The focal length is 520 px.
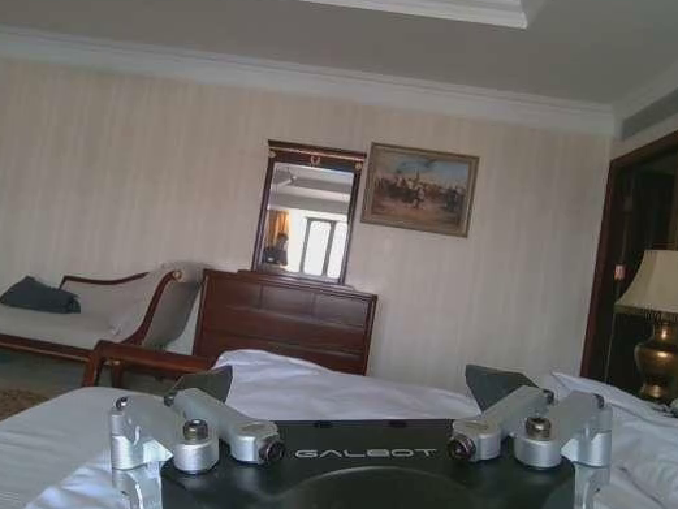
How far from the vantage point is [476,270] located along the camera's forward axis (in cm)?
377.8

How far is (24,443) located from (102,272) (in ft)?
9.225

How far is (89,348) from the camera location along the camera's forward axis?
3.058 meters

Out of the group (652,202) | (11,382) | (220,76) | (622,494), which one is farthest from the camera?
(220,76)

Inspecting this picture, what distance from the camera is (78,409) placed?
1504 millimetres

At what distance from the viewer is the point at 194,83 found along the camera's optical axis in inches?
152.03

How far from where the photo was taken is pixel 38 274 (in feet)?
12.467

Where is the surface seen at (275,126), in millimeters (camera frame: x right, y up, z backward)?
(-482, 958, -3842)

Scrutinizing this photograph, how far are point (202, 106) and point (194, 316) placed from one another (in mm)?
1586

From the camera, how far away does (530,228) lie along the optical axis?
3786 millimetres

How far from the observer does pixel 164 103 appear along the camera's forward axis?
151.83 inches

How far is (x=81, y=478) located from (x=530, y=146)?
12.240 ft

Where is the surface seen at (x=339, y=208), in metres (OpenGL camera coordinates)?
(-0.004, 0.336, -3.778)

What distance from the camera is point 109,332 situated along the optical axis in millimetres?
3154

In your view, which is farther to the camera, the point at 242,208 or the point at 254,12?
the point at 242,208

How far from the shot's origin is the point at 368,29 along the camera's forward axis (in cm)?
312.6

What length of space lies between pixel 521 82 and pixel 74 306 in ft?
11.559

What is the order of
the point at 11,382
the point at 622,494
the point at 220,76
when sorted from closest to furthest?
the point at 622,494 → the point at 11,382 → the point at 220,76

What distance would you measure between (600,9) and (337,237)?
208.1cm

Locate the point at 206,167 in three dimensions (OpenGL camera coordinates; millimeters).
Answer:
(-1001, 658, -3834)

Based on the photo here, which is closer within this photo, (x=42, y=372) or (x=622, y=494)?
(x=622, y=494)

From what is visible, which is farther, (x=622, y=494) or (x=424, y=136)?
(x=424, y=136)

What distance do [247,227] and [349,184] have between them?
81.6 cm
